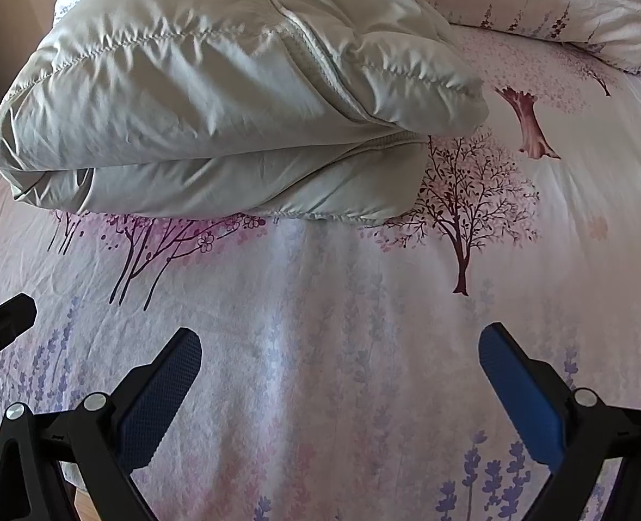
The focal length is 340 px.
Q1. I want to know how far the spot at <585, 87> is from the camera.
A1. Around 10.2 in

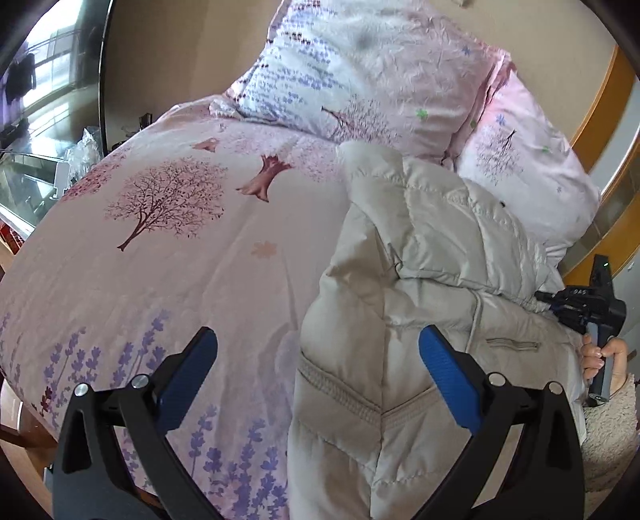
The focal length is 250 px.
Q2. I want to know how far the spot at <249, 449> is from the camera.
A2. Around 4.4 in

